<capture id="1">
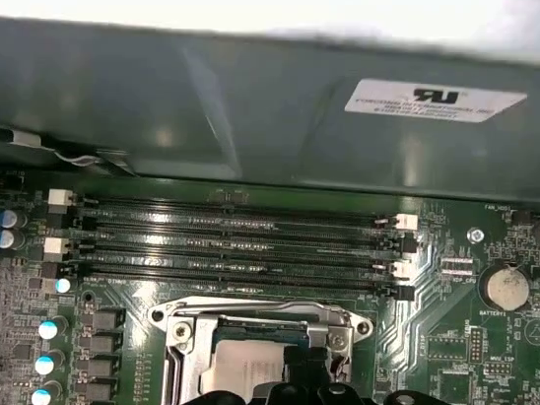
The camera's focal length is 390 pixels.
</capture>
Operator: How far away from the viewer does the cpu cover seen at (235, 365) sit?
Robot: 16.8 cm
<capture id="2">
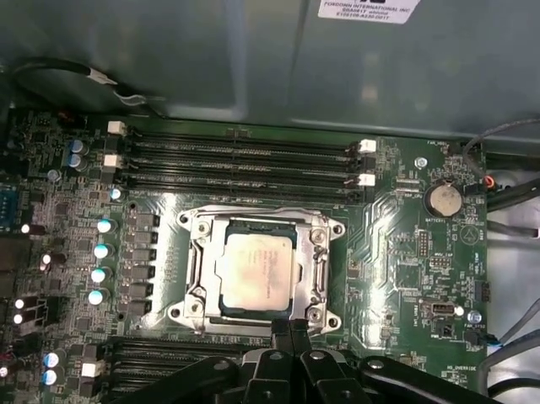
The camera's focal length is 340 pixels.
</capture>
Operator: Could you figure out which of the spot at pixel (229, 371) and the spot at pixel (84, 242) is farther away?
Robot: the spot at pixel (84, 242)
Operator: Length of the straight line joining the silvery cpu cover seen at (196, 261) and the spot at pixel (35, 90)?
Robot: 12.5 cm
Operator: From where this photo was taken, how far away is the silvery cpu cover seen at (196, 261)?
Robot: 19.8 cm
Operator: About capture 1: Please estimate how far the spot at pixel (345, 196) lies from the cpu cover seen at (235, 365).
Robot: 9.1 cm
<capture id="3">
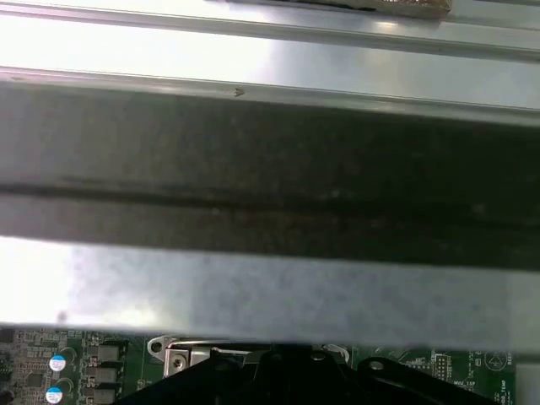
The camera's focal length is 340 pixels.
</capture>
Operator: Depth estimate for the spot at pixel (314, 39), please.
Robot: 21.3 cm
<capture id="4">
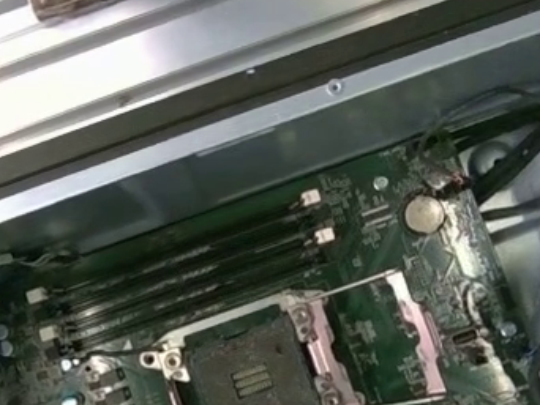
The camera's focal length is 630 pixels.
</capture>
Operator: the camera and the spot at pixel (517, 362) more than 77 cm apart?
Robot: no
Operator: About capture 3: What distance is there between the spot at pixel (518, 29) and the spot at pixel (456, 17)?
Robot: 4.3 cm
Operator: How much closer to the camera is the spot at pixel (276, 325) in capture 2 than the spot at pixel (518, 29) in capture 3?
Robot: 6.8 cm
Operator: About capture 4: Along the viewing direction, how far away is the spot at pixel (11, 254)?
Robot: 28.8 cm
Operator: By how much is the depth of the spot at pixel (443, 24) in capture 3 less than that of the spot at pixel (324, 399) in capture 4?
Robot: 9.6 cm
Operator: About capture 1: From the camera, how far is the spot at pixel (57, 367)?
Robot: 17.1 cm
